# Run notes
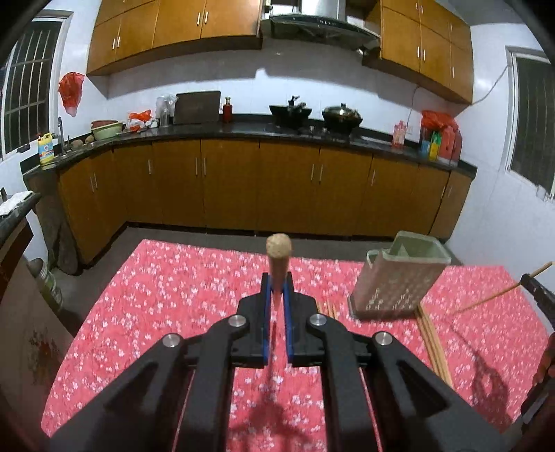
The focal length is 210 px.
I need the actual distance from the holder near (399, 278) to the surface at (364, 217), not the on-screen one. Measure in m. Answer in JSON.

{"estimate_m": 1.37}

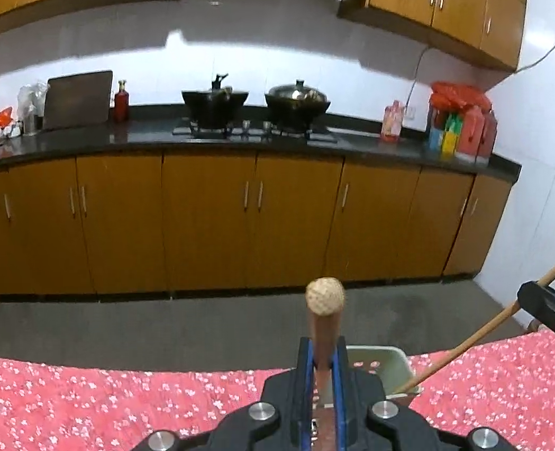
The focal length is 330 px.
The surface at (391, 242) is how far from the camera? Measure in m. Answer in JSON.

{"estimate_m": 1.62}

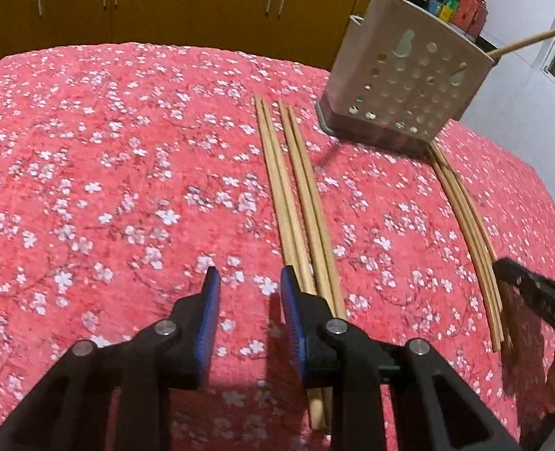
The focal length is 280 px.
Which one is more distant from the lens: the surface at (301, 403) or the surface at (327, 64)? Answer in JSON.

{"estimate": "surface at (327, 64)"}

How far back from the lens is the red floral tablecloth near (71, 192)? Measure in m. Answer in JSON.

{"estimate_m": 0.14}

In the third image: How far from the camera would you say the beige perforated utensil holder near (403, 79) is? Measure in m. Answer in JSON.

{"estimate_m": 0.20}

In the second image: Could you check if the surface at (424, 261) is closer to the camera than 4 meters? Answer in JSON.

{"estimate": true}

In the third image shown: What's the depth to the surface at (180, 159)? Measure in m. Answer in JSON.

{"estimate_m": 0.18}

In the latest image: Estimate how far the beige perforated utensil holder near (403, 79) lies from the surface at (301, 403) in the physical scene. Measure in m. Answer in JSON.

{"estimate_m": 0.24}

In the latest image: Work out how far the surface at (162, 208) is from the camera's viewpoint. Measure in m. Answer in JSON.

{"estimate_m": 0.16}

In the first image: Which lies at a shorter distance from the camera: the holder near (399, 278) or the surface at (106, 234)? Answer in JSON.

{"estimate": "holder near (399, 278)"}

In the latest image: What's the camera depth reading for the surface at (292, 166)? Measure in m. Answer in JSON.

{"estimate_m": 0.21}

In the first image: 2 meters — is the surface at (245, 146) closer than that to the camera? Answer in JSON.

{"estimate": true}

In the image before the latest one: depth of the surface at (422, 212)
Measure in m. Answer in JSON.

{"estimate_m": 1.57}

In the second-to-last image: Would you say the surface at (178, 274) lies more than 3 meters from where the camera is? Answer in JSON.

{"estimate": false}

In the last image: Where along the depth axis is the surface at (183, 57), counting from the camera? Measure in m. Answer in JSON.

{"estimate_m": 0.27}

